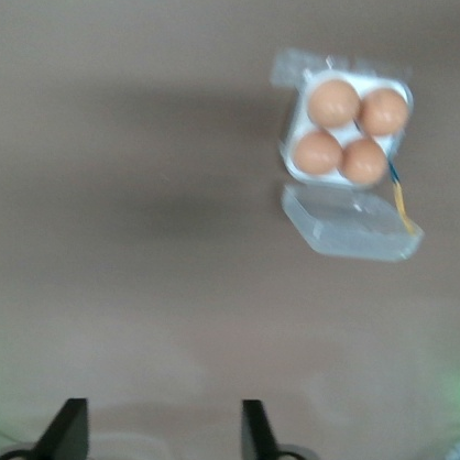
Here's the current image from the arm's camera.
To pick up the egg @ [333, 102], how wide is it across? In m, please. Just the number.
0.042
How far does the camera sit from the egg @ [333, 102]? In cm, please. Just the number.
35.3
